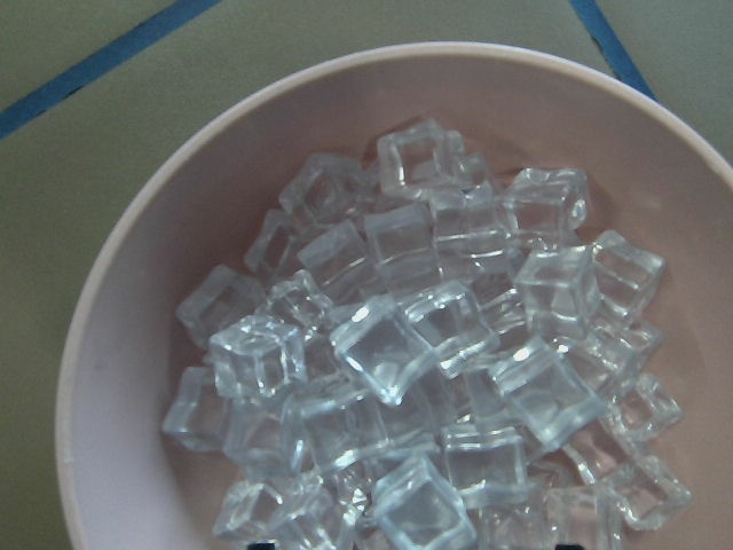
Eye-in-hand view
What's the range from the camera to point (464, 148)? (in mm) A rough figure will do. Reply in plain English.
About 180 millimetres.
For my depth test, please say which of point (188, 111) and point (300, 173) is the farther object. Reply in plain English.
Point (188, 111), it's more distant.
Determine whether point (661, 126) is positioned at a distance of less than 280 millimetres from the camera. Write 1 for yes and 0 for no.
1
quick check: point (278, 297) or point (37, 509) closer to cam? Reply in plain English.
Going with point (278, 297).
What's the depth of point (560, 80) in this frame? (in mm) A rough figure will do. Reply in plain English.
About 142 millimetres from the camera.
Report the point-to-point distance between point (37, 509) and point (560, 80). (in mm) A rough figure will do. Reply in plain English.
Just about 265 millimetres.
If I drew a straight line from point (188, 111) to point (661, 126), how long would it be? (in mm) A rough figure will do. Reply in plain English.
About 184 millimetres.
